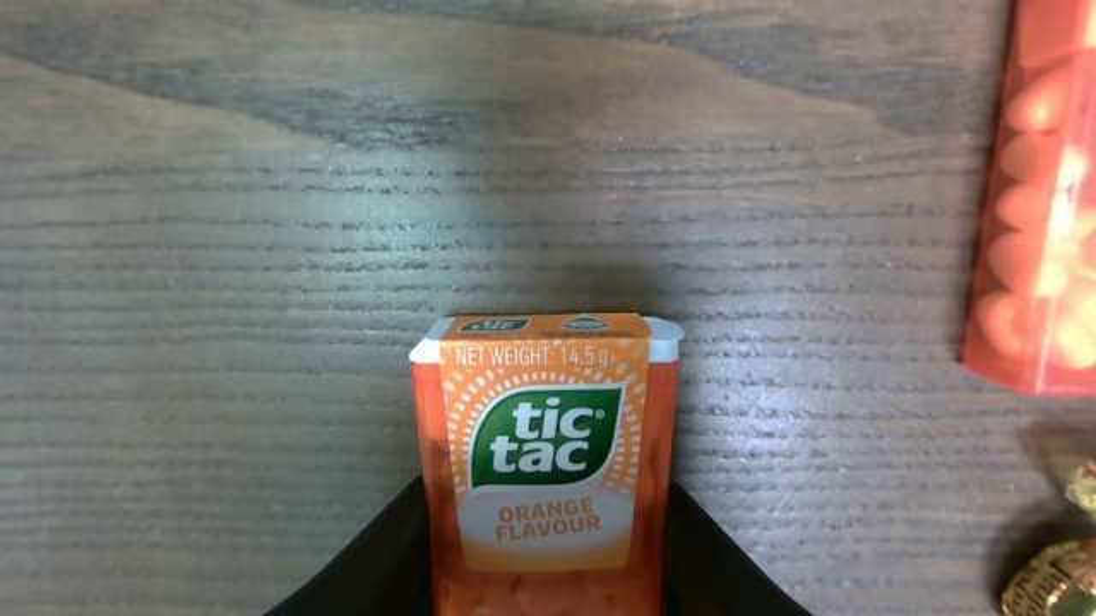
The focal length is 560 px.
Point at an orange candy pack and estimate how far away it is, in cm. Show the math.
Position in the image: (545, 390)
Edge pixels: (423, 465), (668, 465)
Apparent span = 668 − 423 = 245 px
Actual span ≈ 3.4 cm
Depth = focal length × actual span ÷ apparent span = 560 × 3.4 ÷ 245 = 7.8 cm
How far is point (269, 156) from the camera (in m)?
0.089
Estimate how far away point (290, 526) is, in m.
0.101
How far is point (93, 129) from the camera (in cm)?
8.8
